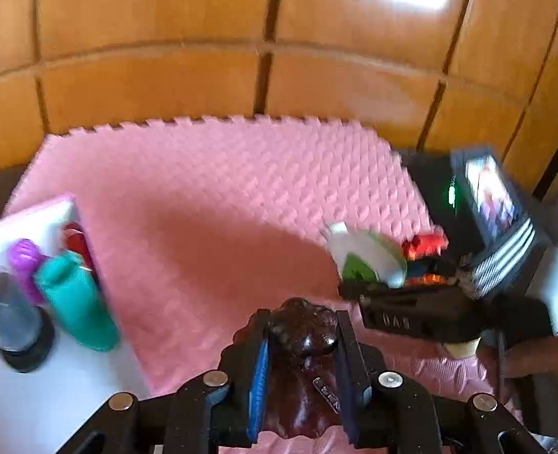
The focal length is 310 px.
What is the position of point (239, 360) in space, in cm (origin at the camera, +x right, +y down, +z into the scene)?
(-1.2, 3.9, 8.6)

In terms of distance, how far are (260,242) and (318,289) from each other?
7.4cm

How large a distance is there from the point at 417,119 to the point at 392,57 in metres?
0.168

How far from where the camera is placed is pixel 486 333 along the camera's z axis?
0.448ft

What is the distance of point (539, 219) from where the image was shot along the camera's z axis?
1.649 ft

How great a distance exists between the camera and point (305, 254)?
0.302 metres

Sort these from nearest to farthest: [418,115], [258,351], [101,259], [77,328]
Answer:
[258,351], [77,328], [101,259], [418,115]

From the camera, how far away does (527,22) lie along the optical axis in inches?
18.42

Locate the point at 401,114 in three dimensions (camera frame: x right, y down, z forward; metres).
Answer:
(0.256, -0.243, 0.602)

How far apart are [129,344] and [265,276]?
0.428 feet

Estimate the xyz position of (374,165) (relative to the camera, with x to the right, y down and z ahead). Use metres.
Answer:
(0.146, -0.096, 0.460)

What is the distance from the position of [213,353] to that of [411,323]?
0.138 metres

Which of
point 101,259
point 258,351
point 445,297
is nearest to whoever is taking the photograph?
point 258,351

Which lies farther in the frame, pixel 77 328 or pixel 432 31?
pixel 432 31

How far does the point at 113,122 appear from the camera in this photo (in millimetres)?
456

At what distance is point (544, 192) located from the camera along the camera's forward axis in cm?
94.6

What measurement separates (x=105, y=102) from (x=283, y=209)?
1.160ft

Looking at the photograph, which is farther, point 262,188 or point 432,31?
point 432,31

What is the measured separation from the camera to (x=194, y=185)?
358 mm

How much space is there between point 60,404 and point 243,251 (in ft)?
0.687

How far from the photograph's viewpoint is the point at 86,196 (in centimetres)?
31.6

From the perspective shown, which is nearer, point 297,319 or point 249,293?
point 297,319

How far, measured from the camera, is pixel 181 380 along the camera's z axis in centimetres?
19.0
